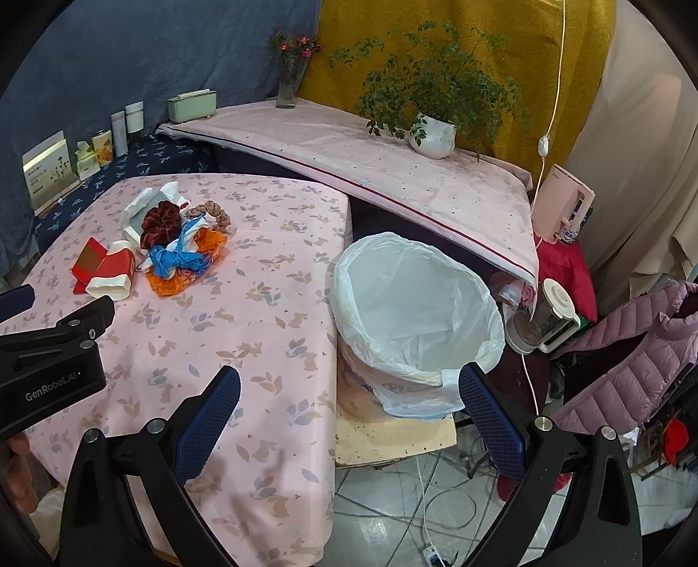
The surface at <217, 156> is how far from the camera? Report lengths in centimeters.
approximately 84.2 cm

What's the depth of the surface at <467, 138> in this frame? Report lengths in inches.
approximately 32.0 in

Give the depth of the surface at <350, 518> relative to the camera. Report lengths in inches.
approximately 27.0 in

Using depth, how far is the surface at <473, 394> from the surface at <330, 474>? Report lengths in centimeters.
approximately 19.7 cm

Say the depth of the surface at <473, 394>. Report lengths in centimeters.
approximately 9.1 cm

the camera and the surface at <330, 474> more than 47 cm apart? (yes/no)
no

